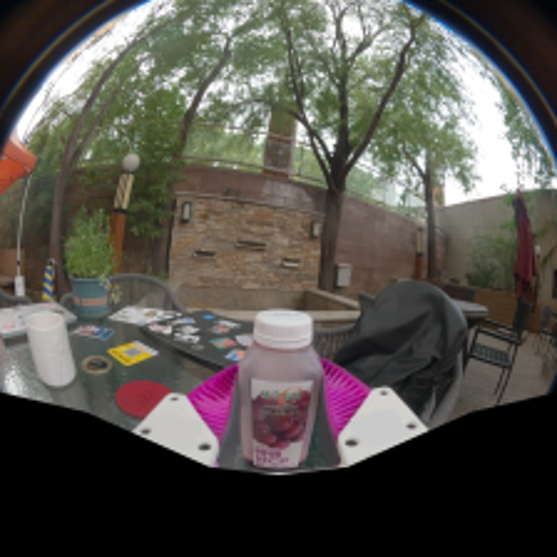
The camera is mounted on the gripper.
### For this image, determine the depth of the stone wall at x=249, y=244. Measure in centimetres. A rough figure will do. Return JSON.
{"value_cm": 333}

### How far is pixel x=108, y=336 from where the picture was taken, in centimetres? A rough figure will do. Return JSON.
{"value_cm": 36}

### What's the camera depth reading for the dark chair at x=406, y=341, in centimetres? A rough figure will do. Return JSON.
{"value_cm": 40}

